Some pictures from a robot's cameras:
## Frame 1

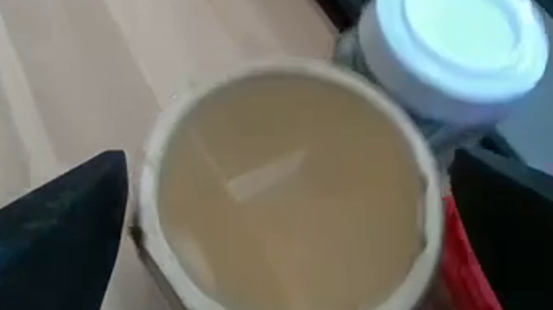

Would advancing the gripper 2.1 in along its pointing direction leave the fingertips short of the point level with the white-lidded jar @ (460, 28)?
no
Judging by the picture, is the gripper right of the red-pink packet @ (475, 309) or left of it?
left
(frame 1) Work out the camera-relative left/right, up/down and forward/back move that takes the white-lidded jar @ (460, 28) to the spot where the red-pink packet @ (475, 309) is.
right 0.1 in; down 2.7 in; back 0.2 in
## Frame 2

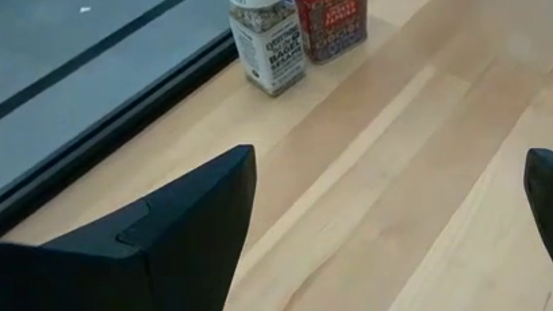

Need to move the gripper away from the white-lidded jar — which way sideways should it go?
right
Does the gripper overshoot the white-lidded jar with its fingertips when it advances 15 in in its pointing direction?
yes
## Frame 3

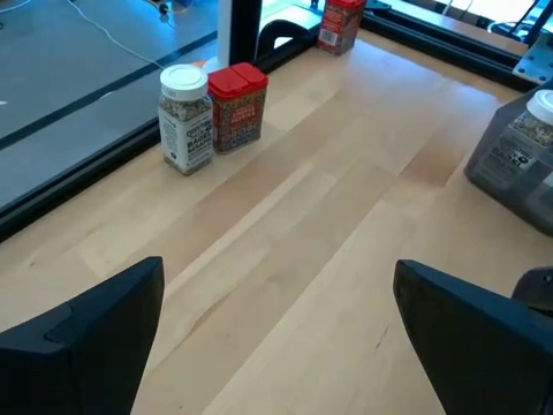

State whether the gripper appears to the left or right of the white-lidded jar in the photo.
right
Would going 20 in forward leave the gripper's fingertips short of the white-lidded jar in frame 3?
no
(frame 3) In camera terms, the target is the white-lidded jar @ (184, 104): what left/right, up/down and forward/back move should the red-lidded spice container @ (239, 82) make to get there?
left 2.0 in; down 1.4 in; back 1.6 in
